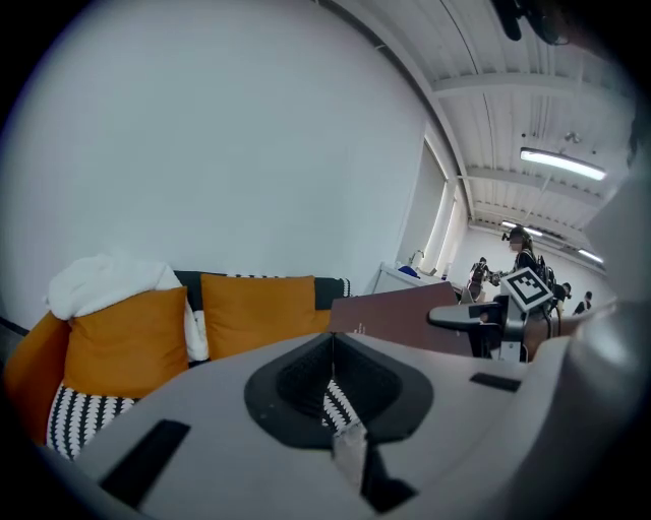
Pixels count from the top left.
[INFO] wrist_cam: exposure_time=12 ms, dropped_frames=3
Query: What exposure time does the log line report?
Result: 12 ms
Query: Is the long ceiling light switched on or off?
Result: The long ceiling light is switched on.
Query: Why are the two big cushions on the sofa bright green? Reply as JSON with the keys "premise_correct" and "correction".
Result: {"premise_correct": false, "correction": "The two big cushions are orange, not green."}
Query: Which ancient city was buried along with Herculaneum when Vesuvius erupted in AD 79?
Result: Pompeii
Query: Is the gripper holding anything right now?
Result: No object can clearly be seen in the gripper's grasp.
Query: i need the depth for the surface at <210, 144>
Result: Around 0.458 meters.
